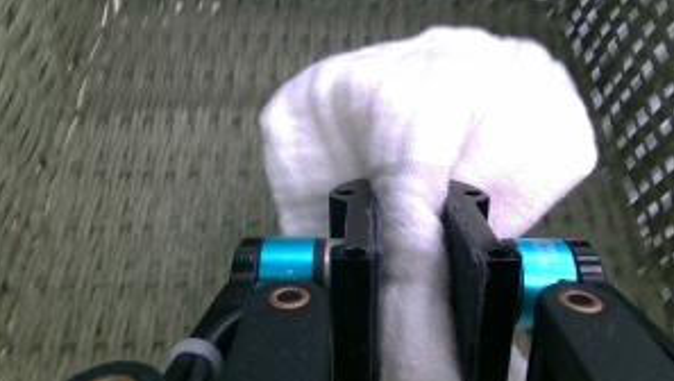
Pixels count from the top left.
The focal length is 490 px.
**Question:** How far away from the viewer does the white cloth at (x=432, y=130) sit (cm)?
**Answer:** 11.6 centimeters

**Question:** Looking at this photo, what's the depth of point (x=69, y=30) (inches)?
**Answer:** 8.8 inches

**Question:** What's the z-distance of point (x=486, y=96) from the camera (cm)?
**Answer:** 12.8 centimeters

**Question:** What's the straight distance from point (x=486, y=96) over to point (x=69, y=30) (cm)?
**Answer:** 19.2 centimeters

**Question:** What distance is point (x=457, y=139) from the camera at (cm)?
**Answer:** 11.9 centimeters

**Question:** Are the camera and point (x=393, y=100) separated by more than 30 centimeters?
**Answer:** no

